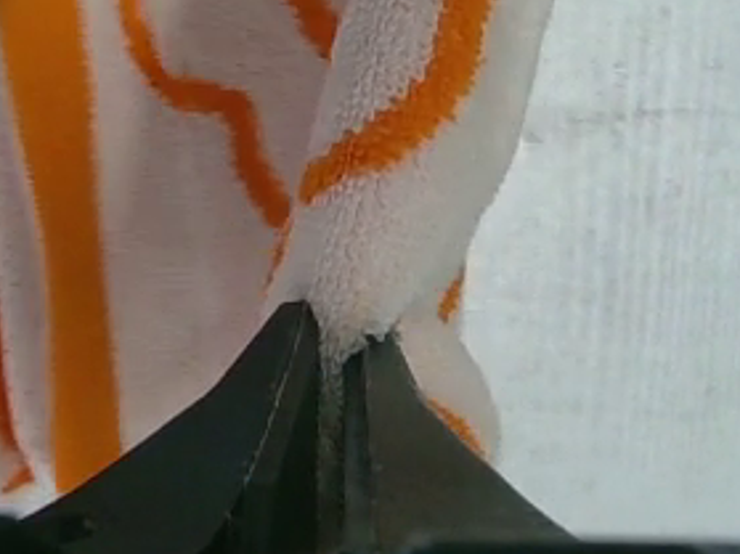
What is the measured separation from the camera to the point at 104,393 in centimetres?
20.2

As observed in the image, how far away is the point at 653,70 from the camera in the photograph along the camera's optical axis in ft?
0.76

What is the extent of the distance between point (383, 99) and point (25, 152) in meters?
0.09

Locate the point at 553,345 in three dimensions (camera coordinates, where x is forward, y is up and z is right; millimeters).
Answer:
(241, -16, 42)

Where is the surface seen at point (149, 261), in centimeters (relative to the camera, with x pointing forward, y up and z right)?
(20.0, 0.3, -4.2)

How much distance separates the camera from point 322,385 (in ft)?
0.37

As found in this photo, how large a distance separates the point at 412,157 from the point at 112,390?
9.9cm

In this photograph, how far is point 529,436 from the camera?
244mm

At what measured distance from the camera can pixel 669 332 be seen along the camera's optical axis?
0.813ft

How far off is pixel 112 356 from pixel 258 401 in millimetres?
102

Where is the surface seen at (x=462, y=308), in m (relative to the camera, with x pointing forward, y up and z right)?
(0.231, -0.007, 0.020)

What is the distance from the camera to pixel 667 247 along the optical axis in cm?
24.3

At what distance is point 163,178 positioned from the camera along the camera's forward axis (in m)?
0.20

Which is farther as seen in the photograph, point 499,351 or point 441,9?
point 499,351

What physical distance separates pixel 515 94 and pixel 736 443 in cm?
16.1

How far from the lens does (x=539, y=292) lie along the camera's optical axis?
0.24 metres

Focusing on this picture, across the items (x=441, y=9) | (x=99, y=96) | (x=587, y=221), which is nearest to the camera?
(x=441, y=9)

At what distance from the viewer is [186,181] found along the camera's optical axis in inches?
7.78

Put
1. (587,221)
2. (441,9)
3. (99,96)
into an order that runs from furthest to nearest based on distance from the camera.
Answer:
(587,221), (99,96), (441,9)

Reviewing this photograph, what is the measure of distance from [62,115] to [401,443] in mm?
117

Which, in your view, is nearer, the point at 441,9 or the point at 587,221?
the point at 441,9

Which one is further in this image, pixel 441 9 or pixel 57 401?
pixel 57 401

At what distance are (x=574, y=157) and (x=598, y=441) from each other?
2.69 inches
